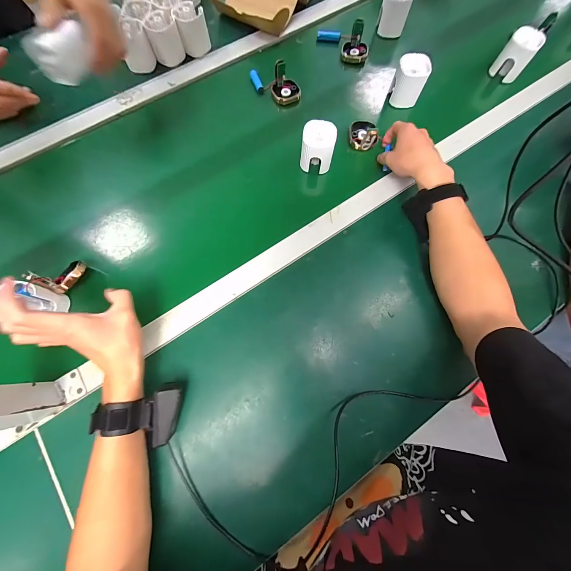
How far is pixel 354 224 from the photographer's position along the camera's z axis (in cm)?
44.9

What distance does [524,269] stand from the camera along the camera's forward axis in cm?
44.2

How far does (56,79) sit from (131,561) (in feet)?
2.131

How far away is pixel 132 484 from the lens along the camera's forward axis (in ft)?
0.973

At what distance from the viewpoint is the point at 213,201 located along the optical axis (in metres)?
0.499

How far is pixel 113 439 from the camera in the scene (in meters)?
0.299

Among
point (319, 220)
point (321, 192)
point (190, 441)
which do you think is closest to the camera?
point (190, 441)

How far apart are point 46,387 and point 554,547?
0.519 m

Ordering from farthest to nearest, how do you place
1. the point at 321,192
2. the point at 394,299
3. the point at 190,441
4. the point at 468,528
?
1. the point at 321,192
2. the point at 394,299
3. the point at 190,441
4. the point at 468,528

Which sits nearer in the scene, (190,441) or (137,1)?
(190,441)

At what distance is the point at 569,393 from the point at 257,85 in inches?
25.91

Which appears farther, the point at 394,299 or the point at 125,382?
the point at 394,299

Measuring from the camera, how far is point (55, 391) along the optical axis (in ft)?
1.196

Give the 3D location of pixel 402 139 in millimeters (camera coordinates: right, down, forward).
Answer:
(184, -229, 417)

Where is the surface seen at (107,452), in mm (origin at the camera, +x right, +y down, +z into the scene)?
(-197, 185, 294)

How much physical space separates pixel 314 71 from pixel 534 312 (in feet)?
2.049

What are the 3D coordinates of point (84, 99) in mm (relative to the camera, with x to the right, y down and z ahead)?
(-421, -391, 558)

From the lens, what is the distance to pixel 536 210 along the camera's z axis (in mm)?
448

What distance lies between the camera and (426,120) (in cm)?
72.8

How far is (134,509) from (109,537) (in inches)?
1.06

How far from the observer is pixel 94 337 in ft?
0.974

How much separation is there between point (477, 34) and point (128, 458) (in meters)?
0.994

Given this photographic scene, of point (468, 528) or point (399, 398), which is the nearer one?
point (468, 528)
